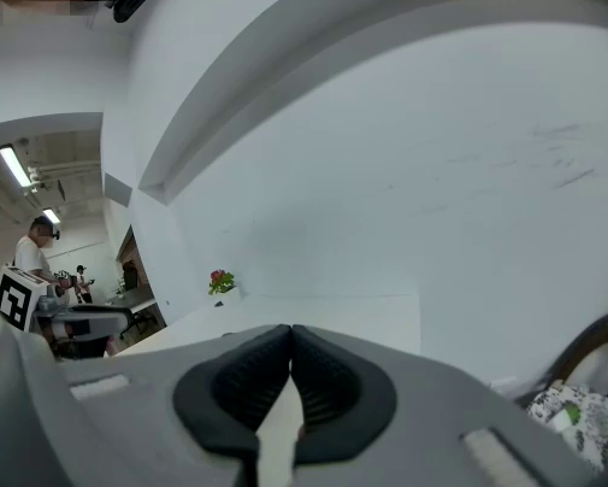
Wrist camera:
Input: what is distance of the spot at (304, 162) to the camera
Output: Around 18.5 inches.
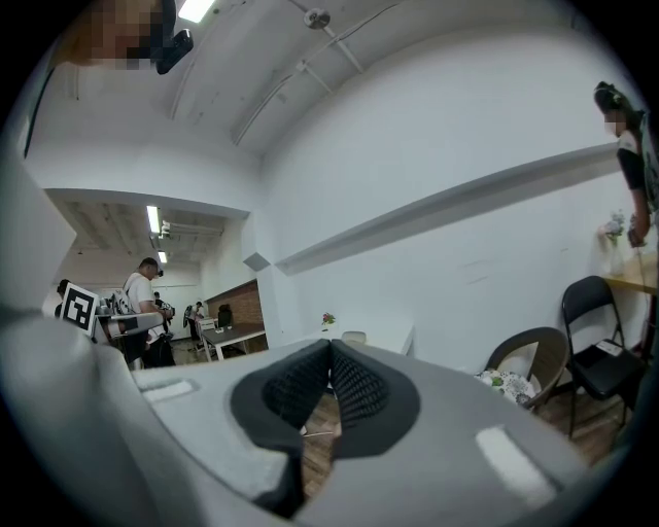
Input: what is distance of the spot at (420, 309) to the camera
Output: Around 36.7 inches.
